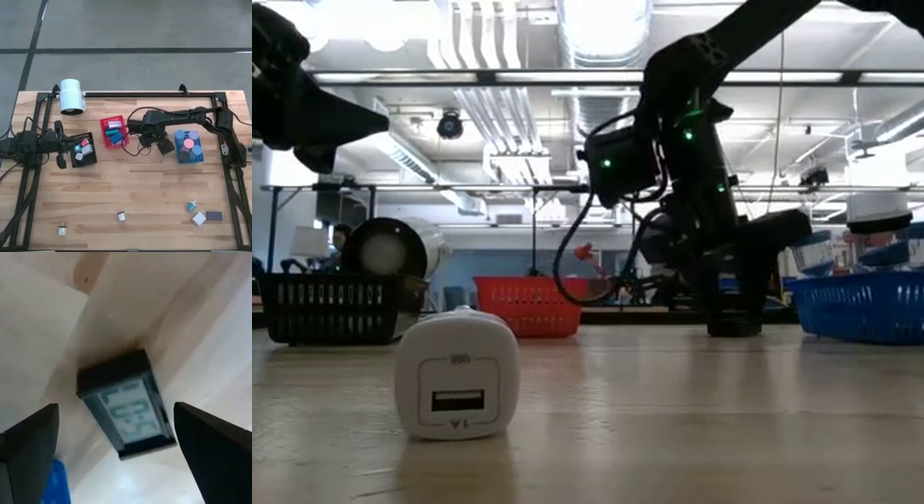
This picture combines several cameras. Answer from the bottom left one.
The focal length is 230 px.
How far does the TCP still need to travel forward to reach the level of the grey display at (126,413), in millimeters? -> ~7 millimeters
